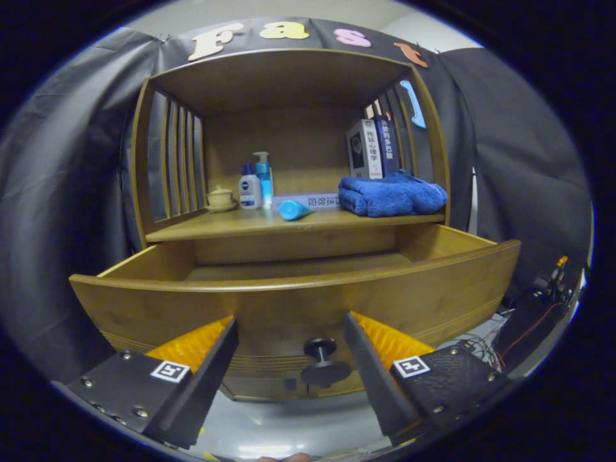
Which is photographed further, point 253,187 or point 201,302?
point 253,187

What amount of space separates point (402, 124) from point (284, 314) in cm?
50.1

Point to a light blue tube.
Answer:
(293, 210)

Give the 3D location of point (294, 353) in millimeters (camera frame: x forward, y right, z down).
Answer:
(142, -9, 114)

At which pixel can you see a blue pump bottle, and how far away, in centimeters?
[264,176], 53.4 centimeters

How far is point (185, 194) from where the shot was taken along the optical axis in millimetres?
448

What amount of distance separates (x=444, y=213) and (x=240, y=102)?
1.927ft

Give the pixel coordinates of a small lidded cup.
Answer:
[220, 199]

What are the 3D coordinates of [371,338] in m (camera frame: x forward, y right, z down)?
(0.103, 0.038, 0.070)

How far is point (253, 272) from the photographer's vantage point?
0.395 meters

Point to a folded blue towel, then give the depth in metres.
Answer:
(391,196), 0.294 metres

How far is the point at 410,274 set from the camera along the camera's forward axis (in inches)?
5.40

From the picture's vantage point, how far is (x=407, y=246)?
41.9cm

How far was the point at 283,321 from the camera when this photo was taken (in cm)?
13.4

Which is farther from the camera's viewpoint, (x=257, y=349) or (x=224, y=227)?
(x=224, y=227)

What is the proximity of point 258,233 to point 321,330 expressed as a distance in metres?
0.187

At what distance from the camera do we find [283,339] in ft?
0.451

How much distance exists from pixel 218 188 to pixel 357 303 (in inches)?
20.38

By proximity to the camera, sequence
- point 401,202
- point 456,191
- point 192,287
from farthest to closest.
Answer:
point 456,191, point 401,202, point 192,287

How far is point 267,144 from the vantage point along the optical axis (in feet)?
1.900

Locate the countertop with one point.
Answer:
[235,224]

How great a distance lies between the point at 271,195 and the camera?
1.831ft
